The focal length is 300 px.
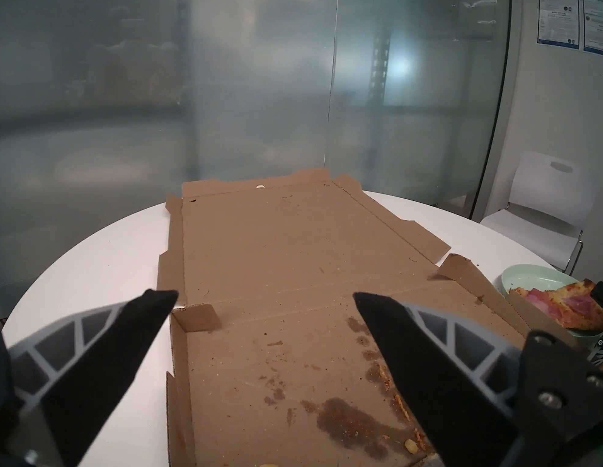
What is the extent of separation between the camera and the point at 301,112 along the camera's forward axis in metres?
0.918

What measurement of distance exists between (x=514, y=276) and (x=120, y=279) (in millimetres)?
632

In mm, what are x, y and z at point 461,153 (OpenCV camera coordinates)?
(863, -424, 1563)

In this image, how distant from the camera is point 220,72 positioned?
0.737 meters

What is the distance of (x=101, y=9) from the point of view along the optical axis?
516 millimetres

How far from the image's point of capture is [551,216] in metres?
1.545

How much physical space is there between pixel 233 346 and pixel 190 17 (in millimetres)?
759

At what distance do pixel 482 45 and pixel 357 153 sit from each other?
3.148 ft

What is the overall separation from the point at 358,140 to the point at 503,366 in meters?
1.106

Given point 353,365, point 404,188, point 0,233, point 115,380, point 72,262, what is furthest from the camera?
point 404,188

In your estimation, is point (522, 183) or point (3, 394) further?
point (522, 183)

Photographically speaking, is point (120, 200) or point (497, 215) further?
point (497, 215)

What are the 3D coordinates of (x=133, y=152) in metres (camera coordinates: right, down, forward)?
(-0.432, -0.211, 0.698)

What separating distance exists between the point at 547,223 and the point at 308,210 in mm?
1662

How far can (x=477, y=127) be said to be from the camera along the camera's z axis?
1.566 meters

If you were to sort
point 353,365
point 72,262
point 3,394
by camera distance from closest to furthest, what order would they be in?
point 3,394 → point 353,365 → point 72,262

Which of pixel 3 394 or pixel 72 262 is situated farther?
pixel 72 262

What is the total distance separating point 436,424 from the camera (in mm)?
73

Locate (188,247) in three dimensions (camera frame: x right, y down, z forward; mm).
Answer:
(-197, 26, 499)

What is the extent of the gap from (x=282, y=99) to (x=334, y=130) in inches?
8.99

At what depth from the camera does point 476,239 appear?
615 mm

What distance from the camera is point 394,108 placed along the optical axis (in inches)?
44.55

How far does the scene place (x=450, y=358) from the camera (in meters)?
0.070
